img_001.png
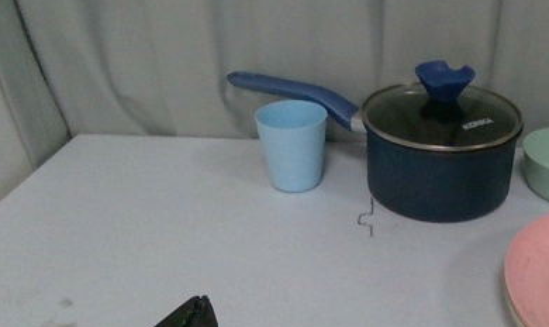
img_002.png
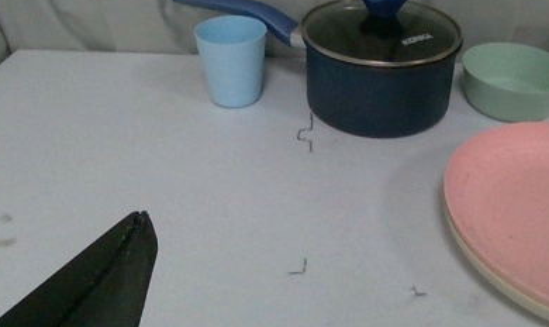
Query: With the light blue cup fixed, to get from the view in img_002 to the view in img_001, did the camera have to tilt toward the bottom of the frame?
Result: no
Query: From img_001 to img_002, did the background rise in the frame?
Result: yes
